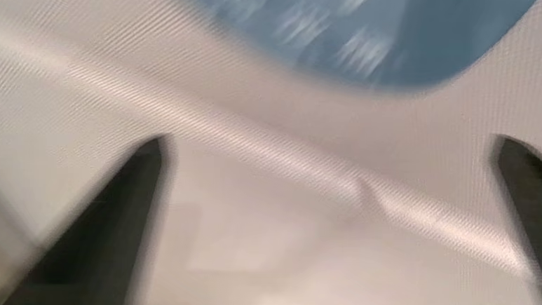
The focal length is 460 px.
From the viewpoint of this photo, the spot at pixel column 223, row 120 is 0.206 m away.
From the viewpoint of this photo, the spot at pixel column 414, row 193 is 0.211 m away.
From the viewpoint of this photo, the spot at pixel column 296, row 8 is 0.140 m away.
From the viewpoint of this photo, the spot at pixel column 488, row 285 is 0.246 m away.
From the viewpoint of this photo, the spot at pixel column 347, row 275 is 0.288 m away.
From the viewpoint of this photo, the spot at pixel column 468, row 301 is 0.271 m away.
